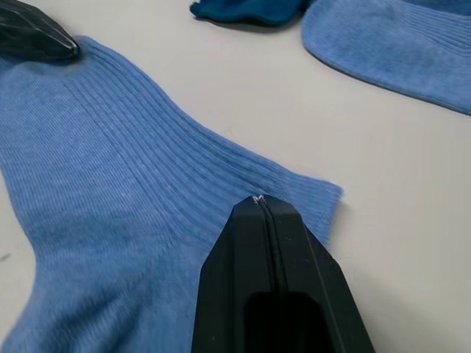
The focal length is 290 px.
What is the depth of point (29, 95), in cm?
14.4
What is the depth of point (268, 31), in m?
0.174
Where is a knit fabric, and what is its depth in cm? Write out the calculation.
Location: (125, 189)
Opposite edges: (9, 195), (340, 195)
Apparent size = 340 - 9 = 331 px
Actual size ≈ 12.4 cm
Depth = focal length × actual size / apparent size = 290 × 12.4 / 331 = 10.9 cm
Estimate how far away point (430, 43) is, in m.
0.149
